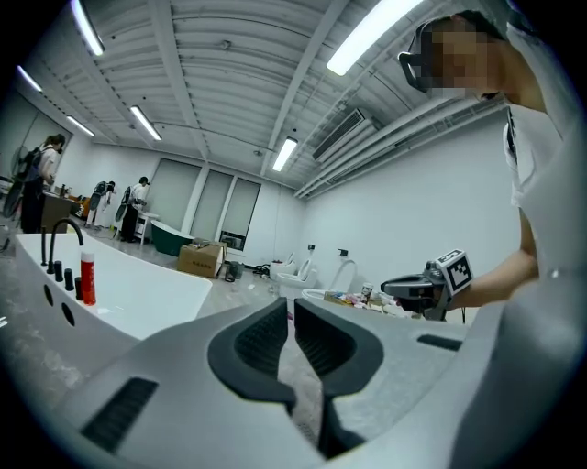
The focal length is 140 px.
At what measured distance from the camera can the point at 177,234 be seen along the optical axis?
9.453 feet

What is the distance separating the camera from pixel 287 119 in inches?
74.38

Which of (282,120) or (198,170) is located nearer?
(282,120)

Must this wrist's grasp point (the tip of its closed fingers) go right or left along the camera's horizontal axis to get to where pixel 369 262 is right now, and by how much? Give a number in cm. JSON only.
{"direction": "right", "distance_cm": 108.0}

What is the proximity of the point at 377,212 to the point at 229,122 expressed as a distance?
305.7cm

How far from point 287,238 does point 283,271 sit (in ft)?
4.128

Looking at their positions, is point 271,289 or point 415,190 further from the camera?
point 271,289

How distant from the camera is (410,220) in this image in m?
1.326

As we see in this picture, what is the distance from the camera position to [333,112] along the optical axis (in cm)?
155.7

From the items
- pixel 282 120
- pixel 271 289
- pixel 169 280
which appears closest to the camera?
pixel 169 280

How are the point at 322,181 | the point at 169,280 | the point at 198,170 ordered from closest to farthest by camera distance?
1. the point at 169,280
2. the point at 322,181
3. the point at 198,170

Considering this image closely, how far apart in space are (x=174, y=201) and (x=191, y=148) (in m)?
1.651

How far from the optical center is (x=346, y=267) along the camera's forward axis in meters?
1.940

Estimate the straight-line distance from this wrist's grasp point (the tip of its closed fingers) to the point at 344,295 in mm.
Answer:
1207

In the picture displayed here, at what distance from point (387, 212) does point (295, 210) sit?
305.8cm

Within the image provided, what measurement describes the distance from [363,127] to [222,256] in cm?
312.3

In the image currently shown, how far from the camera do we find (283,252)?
14.102 ft

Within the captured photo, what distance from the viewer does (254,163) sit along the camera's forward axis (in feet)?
11.899

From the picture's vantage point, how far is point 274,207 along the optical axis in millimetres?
4279

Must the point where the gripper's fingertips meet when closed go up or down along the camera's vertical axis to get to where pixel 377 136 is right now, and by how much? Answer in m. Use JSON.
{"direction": "up", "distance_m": 1.283}

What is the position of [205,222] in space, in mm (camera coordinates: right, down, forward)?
(-2556, -302, 3758)

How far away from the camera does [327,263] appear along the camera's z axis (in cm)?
263.9

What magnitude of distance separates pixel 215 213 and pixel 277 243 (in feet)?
6.909

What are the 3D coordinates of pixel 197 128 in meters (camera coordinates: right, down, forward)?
(-1.849, -2.052, 2.036)

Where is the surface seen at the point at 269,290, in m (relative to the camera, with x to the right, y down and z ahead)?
(-0.442, 1.174, 2.618)

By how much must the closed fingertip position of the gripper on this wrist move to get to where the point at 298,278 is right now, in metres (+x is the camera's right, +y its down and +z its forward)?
(0.129, 0.846, 2.458)

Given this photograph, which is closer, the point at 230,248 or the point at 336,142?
the point at 336,142
